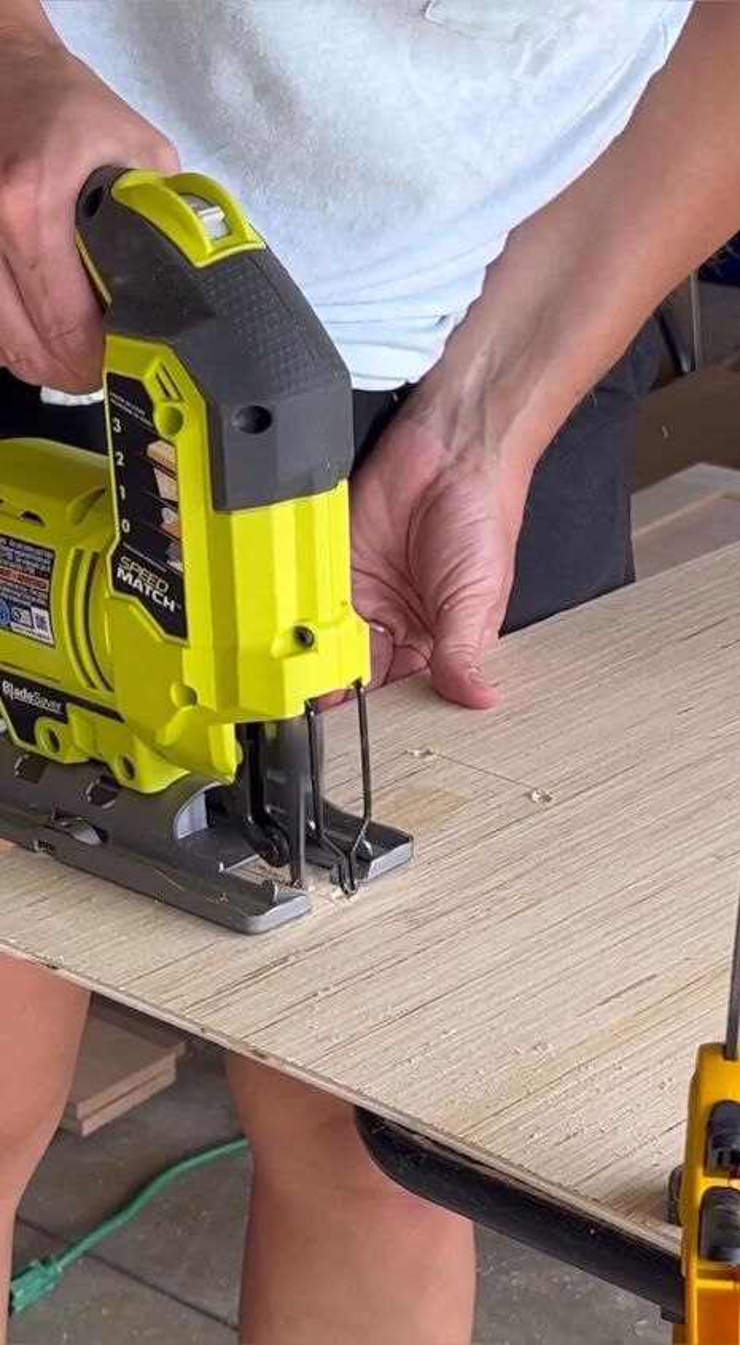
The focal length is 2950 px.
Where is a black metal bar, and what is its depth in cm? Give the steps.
Location: (522, 1215)
Edge pixels: (360, 1132), (681, 1291)
Apparent span = sqrt((681 - 360)^2 + (1291 - 1132)^2) = 358 px
Real span: about 11.2 cm
Depth = focal length * real span / apparent span = 2950 * 11.2 / 358 = 92.3 cm
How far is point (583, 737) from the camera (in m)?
1.116
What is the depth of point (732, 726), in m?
1.120
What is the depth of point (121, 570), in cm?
101.7
